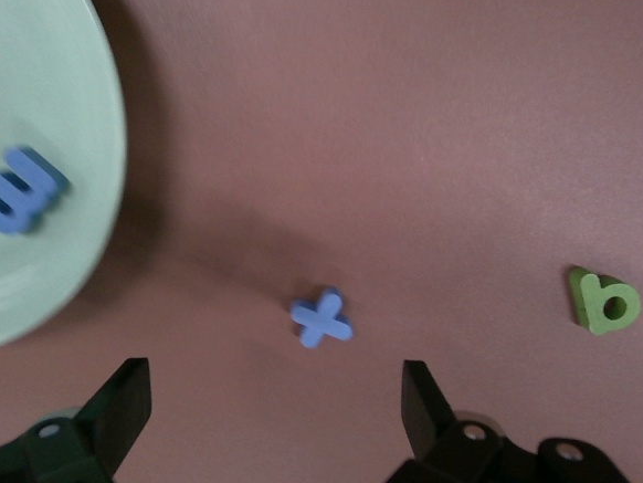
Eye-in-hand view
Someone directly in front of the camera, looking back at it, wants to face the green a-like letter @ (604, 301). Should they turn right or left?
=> left
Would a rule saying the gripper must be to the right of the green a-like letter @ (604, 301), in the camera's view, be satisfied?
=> no
